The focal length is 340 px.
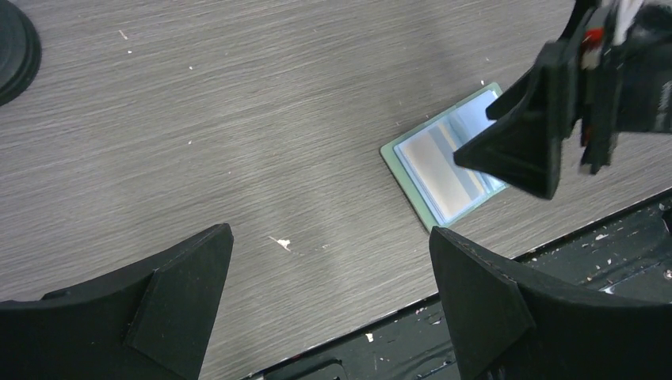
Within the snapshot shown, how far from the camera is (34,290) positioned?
279mm

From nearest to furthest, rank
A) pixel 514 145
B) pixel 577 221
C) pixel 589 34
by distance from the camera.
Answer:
pixel 589 34, pixel 514 145, pixel 577 221

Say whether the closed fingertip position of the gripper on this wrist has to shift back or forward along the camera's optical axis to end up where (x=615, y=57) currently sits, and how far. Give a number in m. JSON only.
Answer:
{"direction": "forward", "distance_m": 0.022}

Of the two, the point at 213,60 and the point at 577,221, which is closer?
the point at 213,60

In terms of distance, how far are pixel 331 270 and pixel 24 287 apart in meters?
0.256

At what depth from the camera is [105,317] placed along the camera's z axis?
0.223ft

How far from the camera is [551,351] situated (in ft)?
0.221

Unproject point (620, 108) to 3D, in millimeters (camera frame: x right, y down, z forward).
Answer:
(162, -47, 193)

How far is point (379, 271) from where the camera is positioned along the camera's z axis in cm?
33.2

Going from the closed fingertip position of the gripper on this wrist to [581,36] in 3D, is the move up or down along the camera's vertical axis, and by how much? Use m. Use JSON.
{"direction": "up", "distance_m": 0.098}

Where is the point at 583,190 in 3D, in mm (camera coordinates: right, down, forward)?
(282, -1, 385)

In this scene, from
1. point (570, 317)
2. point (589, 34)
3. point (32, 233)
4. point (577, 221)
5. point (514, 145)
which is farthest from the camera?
point (577, 221)

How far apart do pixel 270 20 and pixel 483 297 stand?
33.7cm

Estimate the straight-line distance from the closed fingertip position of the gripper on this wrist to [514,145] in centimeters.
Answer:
15.4

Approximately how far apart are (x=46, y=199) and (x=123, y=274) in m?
0.275

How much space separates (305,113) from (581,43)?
0.226 m

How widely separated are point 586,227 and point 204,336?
0.425 m

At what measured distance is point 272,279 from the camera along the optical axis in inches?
12.36

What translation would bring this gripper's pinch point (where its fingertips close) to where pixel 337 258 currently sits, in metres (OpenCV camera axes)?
(0.004, 0.046, 0.177)

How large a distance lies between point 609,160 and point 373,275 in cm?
20.6

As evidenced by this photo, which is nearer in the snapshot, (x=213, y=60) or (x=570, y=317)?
(x=570, y=317)

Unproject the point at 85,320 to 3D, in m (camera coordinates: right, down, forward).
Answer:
(-0.046, 0.024, 0.063)

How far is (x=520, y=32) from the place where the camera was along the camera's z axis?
396 millimetres

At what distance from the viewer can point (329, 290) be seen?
32.2 cm

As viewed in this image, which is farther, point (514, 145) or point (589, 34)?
point (514, 145)

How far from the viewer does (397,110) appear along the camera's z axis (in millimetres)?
356

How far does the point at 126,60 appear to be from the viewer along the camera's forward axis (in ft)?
1.030
